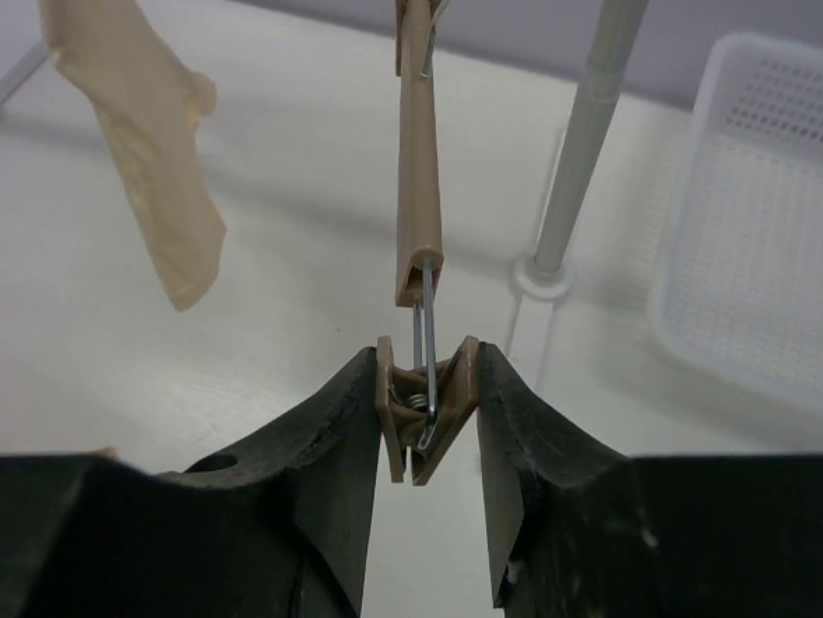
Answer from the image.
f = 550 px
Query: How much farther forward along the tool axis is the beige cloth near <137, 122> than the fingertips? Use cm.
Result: about 15.0 cm
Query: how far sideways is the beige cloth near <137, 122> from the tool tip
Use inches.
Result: 5.7 in to the left
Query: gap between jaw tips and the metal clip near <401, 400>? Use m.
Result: about 0.014 m
